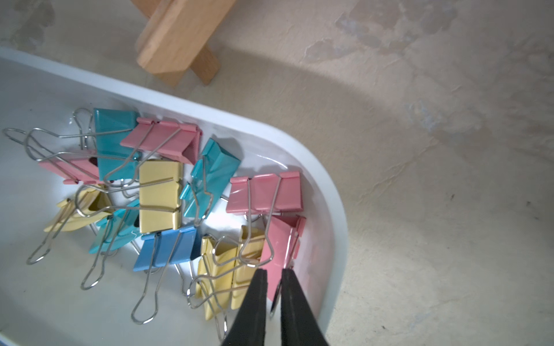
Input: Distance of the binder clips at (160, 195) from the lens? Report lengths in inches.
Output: 5.8 in
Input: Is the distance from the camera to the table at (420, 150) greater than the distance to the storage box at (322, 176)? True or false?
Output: True
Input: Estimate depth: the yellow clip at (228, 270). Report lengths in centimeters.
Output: 14.9 cm
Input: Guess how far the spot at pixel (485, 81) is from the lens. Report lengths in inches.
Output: 4.8 in
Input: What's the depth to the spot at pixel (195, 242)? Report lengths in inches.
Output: 6.0 in
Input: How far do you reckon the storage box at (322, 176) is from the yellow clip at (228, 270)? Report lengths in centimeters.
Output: 11.3 cm
